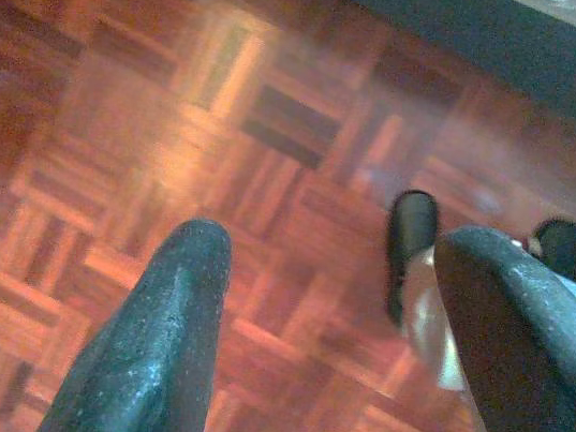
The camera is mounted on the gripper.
I'm checking: point (224, 137) further than 1.2 m from the camera?
=> No
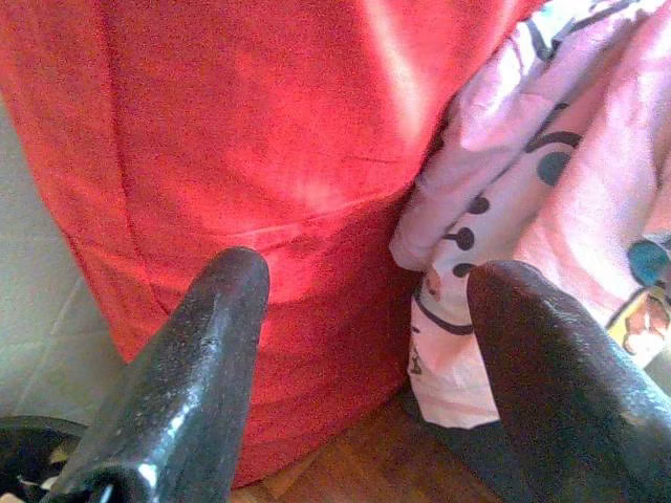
I'm checking: point (98, 200) further than 0.3 m from the camera?
=> No
